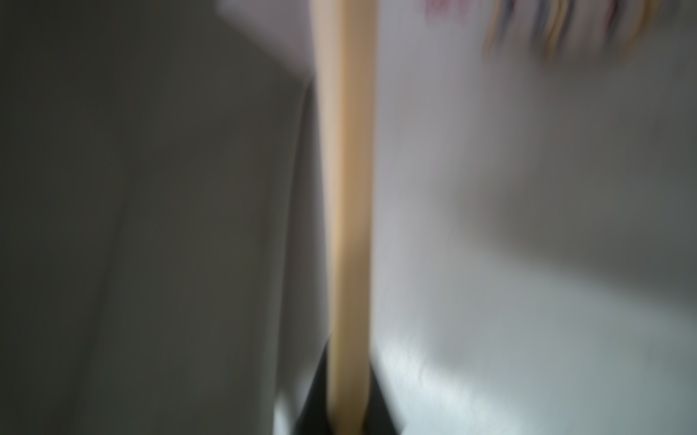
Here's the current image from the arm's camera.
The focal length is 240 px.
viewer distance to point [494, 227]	141 mm
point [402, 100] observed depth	177 mm
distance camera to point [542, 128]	129 mm
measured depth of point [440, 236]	159 mm
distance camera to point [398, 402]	174 mm
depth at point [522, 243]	133 mm
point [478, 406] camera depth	144 mm
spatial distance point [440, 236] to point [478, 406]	96 mm
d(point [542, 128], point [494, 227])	54 mm
